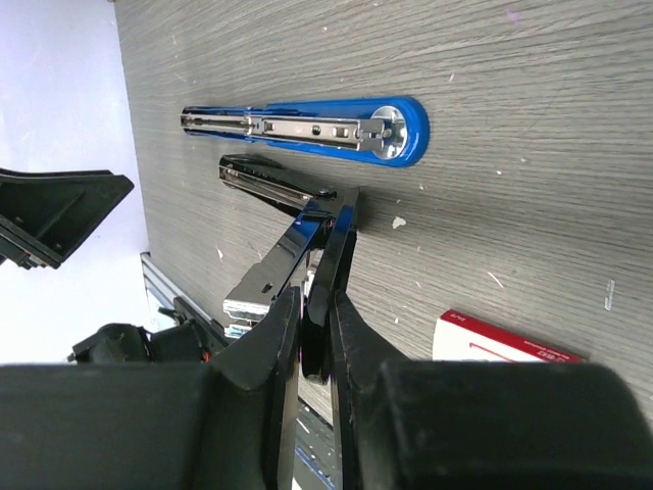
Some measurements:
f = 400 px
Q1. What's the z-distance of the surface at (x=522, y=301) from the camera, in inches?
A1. Roughly 7.2 inches

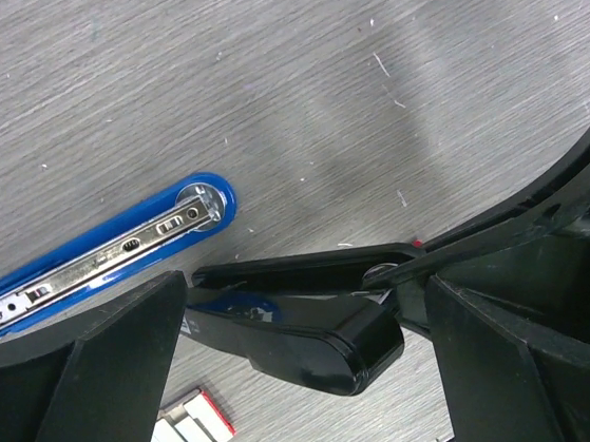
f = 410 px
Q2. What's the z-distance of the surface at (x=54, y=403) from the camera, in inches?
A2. Roughly 2.9 inches

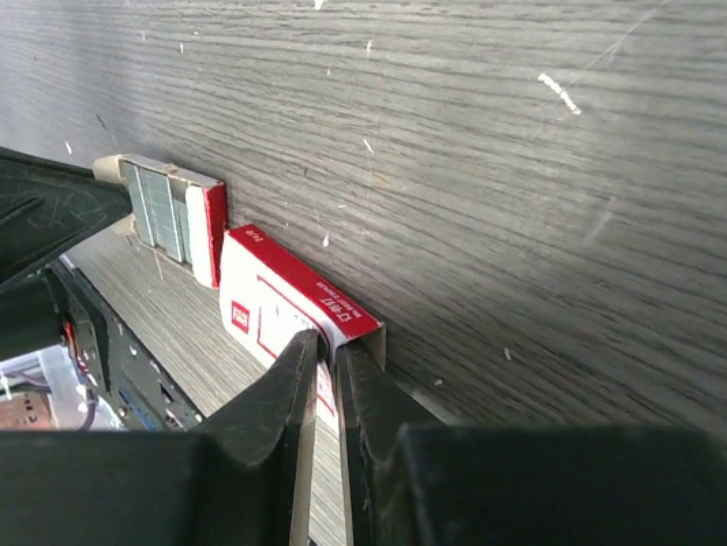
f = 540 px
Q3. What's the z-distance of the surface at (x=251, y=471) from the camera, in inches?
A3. Roughly 1.8 inches

